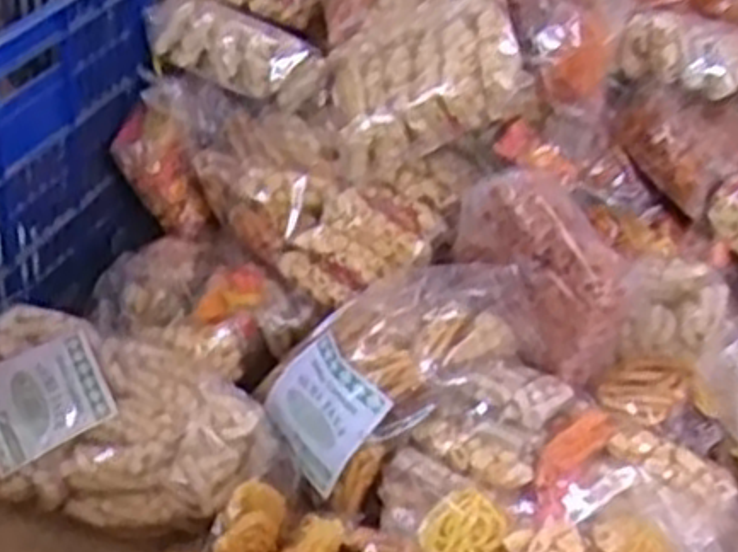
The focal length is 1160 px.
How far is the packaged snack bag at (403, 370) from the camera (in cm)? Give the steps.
Opposite edges: (298, 471), (515, 269)
True size ≈ 22.9 cm
Apparent size = √((515 - 298)² + (471 - 269)²) = 296 px
Distance = focal length × true size / apparent size = 1160 × 22.9 / 296 = 89.7 cm
